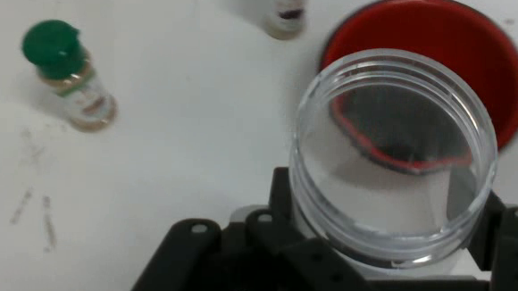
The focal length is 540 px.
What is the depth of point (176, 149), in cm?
43.4
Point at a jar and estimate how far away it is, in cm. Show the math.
Location: (52, 47)
Edges: (51, 88), (91, 62)
Size in the image = √((91 − 51)² + (88 − 62)²) = 48 px
Real size ≈ 3.2 cm
Depth = focal length × real size ÷ size in the image = 540 × 3.2 ÷ 48 = 36.0 cm
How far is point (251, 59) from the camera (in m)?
0.474
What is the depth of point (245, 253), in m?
0.138
